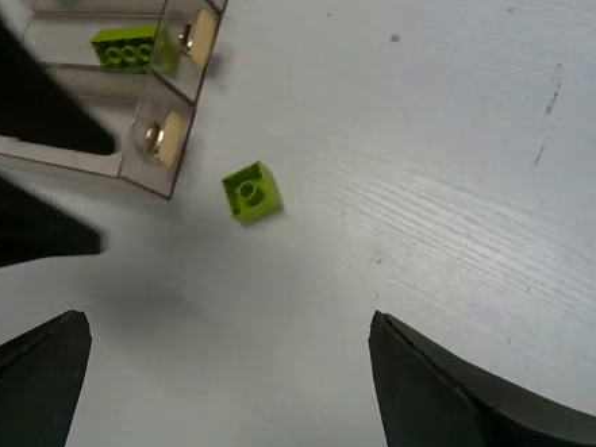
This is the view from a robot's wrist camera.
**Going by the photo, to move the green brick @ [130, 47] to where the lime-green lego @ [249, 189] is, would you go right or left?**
right

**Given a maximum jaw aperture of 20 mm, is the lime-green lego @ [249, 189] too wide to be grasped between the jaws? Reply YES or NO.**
YES

